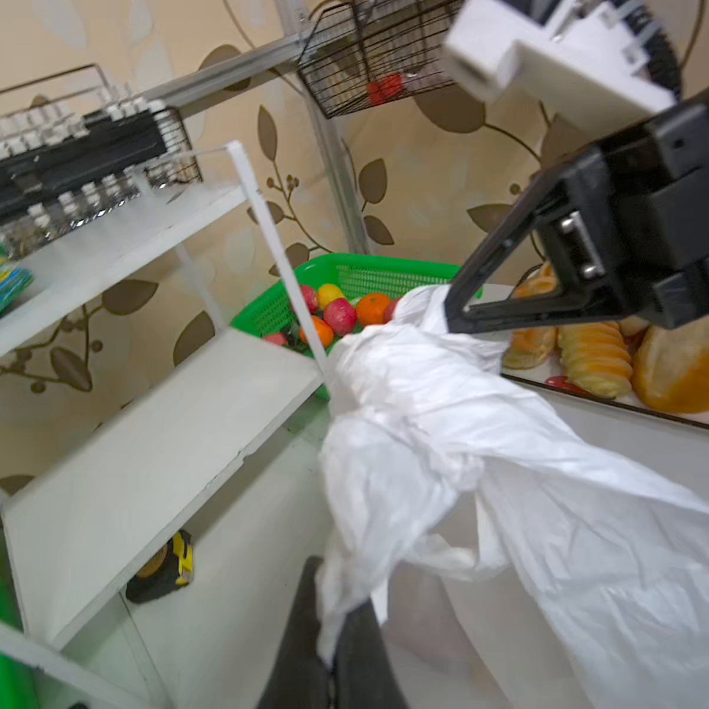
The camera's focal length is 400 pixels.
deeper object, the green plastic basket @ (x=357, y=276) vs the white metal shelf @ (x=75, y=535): the green plastic basket
